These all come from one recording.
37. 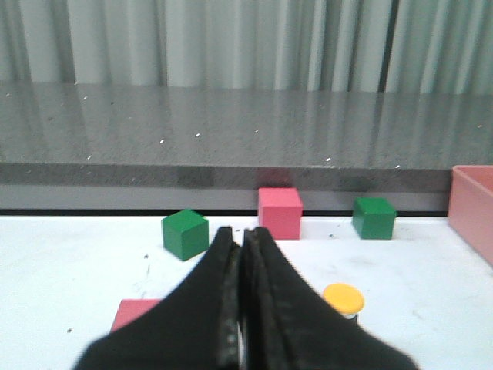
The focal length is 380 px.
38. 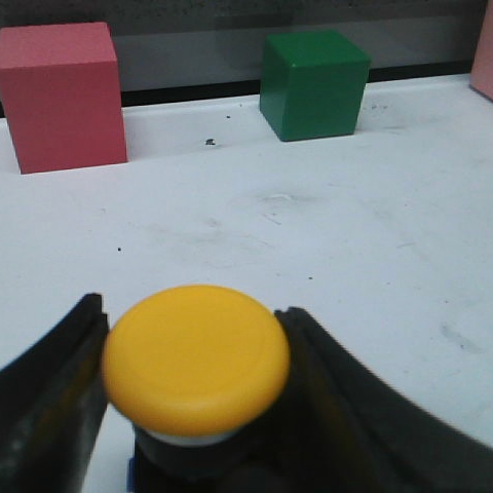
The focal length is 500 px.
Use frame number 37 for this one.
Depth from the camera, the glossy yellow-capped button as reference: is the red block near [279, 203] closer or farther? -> farther
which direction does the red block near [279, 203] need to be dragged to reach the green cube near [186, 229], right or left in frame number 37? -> left
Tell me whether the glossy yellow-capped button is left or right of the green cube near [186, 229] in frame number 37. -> right
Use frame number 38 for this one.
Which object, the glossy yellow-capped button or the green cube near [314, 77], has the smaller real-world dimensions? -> glossy yellow-capped button
